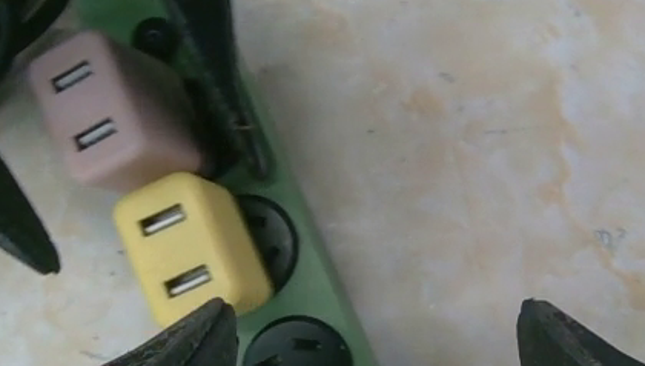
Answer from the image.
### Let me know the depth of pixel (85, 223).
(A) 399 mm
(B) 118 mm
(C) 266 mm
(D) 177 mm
C

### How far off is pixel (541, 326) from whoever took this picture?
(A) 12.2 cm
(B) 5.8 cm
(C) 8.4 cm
A

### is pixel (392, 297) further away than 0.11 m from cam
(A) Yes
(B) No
A

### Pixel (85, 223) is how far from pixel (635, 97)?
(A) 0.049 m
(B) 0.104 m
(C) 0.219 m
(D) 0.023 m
C

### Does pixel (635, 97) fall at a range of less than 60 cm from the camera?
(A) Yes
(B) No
A

